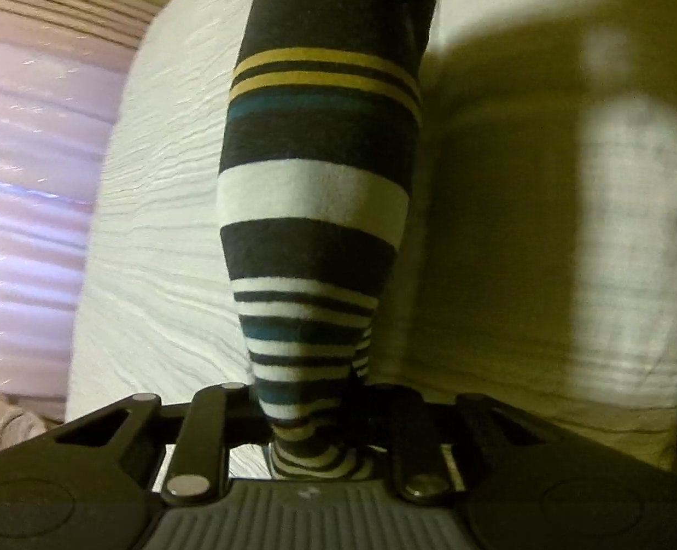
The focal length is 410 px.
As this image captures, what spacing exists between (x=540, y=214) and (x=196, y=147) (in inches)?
24.67

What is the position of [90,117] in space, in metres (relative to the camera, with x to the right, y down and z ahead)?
(-1.234, -0.801, 1.684)

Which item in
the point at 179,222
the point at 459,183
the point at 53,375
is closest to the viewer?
the point at 459,183

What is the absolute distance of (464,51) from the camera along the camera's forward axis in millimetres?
309

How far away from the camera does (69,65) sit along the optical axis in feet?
5.107

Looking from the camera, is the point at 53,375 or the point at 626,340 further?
the point at 53,375

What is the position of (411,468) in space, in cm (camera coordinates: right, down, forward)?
(1.4, 3.4, 6.7)

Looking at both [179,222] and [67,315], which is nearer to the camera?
[179,222]

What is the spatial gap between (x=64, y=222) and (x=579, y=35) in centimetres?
206.5

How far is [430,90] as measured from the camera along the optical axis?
0.332 meters

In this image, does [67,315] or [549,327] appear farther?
[67,315]

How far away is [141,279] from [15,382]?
1415mm

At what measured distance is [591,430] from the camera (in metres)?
0.204

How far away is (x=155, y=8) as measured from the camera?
5.876ft

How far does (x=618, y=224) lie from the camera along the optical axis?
207 millimetres

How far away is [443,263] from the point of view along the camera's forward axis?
0.983 ft

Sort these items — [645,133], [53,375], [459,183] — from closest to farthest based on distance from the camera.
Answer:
[645,133] < [459,183] < [53,375]

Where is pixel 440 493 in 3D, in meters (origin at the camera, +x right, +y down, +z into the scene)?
(0.018, 0.036, 0.060)

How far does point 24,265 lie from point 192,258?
1.528m

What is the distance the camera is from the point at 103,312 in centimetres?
104.0

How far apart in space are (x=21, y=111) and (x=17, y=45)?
38.3 centimetres

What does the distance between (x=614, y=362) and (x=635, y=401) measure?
0.028 m

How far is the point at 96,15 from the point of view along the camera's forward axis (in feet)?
5.226
